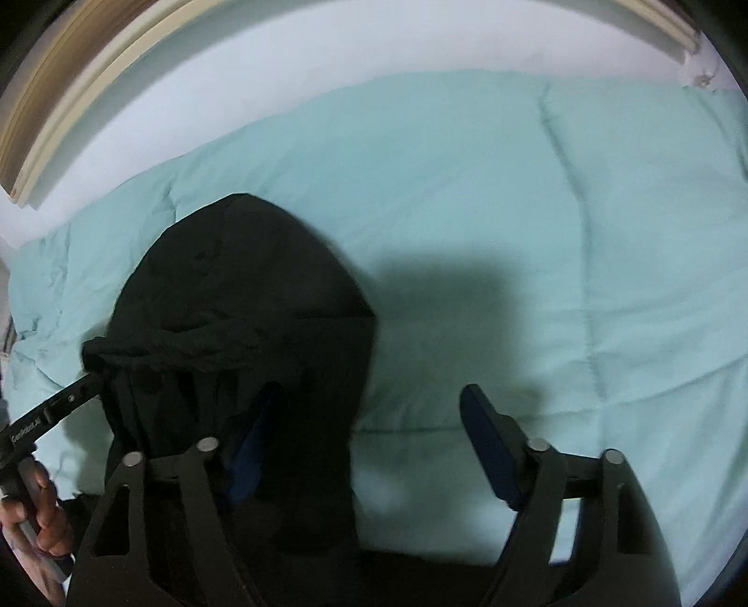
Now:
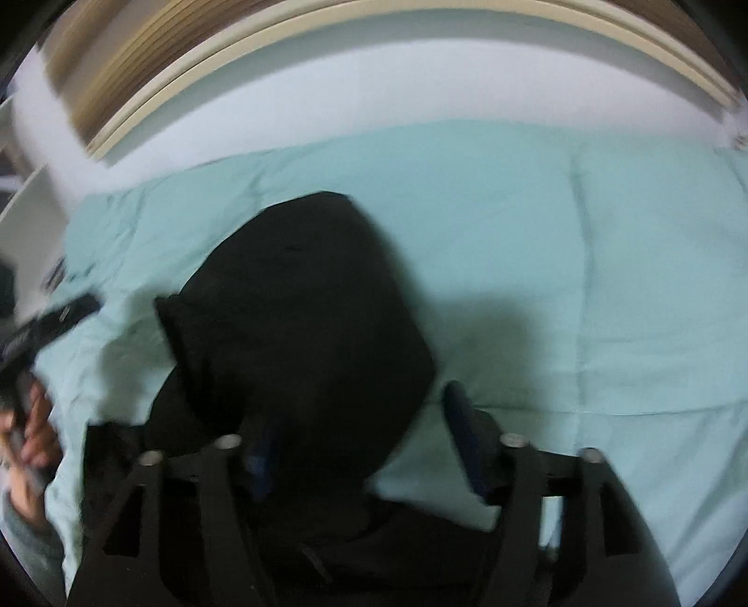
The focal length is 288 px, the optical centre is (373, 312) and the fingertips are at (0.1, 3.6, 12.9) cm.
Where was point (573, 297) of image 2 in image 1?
[571, 266]
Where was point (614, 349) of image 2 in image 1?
[627, 319]
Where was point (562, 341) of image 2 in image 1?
[565, 319]
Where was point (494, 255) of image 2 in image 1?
[465, 226]
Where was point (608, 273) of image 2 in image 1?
[609, 232]
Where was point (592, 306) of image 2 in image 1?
[596, 274]
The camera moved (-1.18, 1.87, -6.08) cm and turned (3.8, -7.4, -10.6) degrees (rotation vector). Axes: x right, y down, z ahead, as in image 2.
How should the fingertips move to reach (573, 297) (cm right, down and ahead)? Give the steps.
In image 1: (571, 266)
Lens distortion: significant, but it mostly cancels in the depth
With the camera's turn undone = (571, 266) rotated by (-3.8, 7.4, 10.6) degrees = (634, 326)
Parallax in x = 634 - 573 = 61 px
Pixels from centre = 634 - 373 = 261 px
Depth = (focal length × move right - pixels from centre × move ahead) / parallax = (288 × (-1.18) - 261 × (-6.08)) / 61 = (-339.84 - (-1586.88)) / 61 = 1247.04 / 61 = 20.4 cm
Right of the camera ≈ 17.2 cm
Down from the camera ≈ -1.3 cm
Offset = (right, down, depth) - fingertips = (17.2, -1.3, 20.4) - (0.1, 3.6, 12.9) = (17.1, -4.9, 7.5) cm
Between the fingers? no
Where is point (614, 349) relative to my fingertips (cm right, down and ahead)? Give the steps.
In image 1: (627, 319)
Lens distortion: too large to triangulate
Estimated depth ≈ 18.5 cm
Right of the camera ≈ 21.1 cm
Down from the camera ≈ 3.2 cm
Offset = (right, down, depth) - fingertips = (21.1, 3.2, 18.5) - (0.1, 3.6, 12.9) = (21.0, -0.4, 5.6) cm
Between the fingers? no
